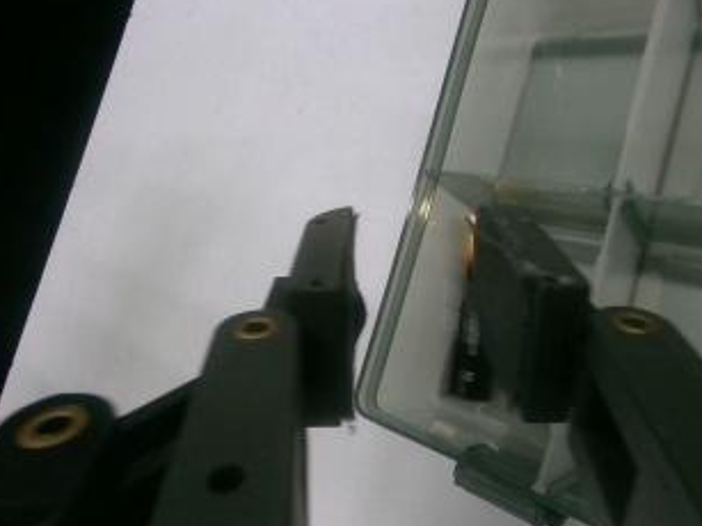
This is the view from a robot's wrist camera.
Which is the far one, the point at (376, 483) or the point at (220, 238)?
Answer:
the point at (220, 238)
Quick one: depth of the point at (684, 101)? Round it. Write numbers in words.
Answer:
thirteen centimetres
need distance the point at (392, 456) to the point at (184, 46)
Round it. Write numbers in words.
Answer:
twenty-seven centimetres
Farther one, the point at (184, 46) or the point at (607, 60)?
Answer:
the point at (184, 46)
